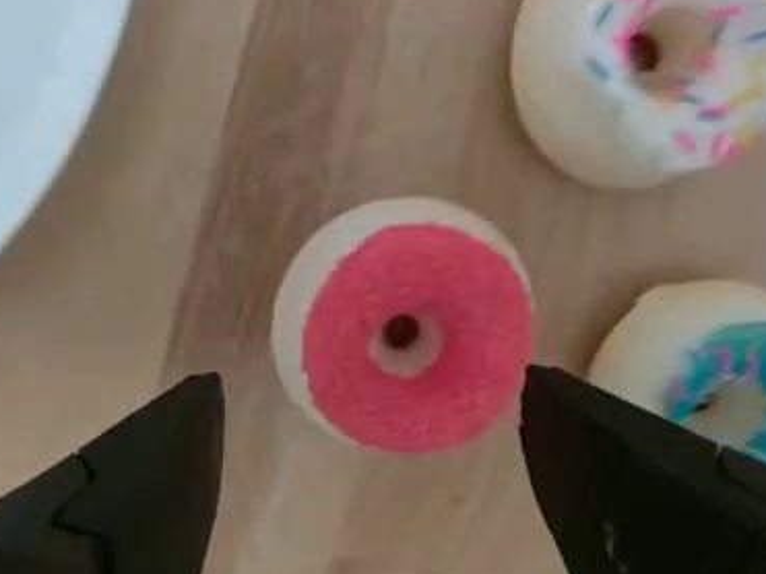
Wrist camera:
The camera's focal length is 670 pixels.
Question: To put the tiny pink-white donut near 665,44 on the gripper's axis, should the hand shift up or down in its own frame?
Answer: up

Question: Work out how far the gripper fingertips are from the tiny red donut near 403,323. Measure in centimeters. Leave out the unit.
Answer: 2.0

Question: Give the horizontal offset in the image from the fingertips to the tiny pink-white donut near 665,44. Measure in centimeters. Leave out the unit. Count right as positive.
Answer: 5.8

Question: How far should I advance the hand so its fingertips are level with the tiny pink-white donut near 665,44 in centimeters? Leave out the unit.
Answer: 3.7

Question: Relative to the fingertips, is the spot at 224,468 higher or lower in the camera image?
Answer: lower

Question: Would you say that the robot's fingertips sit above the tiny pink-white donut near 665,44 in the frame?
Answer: no

